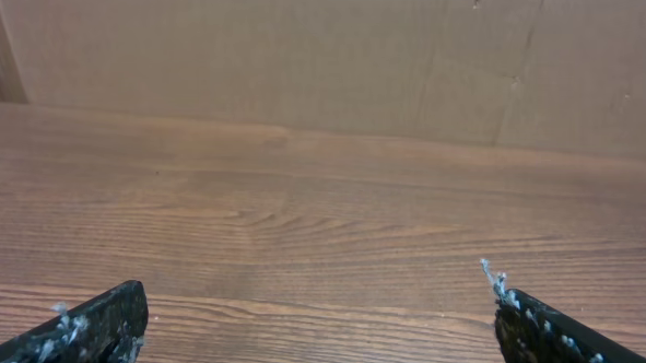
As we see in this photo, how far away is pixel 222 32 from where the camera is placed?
554 millimetres

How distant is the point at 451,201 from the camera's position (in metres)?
0.46

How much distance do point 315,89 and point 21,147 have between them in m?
0.43

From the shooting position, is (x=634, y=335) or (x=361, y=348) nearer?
(x=361, y=348)

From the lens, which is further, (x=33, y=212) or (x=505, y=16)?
(x=505, y=16)

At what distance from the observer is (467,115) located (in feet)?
1.99

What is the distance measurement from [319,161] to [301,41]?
0.645 feet

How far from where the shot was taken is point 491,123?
0.61 m

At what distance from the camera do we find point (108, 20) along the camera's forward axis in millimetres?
550

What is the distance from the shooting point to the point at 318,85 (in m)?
0.59

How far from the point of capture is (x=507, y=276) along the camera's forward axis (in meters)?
0.35

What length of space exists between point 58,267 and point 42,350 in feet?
1.04

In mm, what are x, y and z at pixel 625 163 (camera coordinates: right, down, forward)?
(534, -32, 610)

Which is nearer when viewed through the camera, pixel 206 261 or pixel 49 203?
pixel 206 261

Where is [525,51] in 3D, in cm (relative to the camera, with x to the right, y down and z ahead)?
(32.3, -20.7, 55.3)

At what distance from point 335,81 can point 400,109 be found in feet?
0.40

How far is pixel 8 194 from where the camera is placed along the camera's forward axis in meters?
0.40

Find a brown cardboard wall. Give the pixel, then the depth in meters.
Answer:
(305, 55), 0.567 meters
